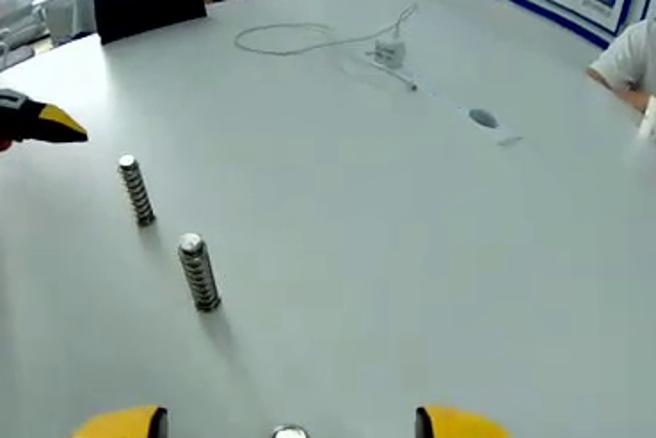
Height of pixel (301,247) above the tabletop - 0 in
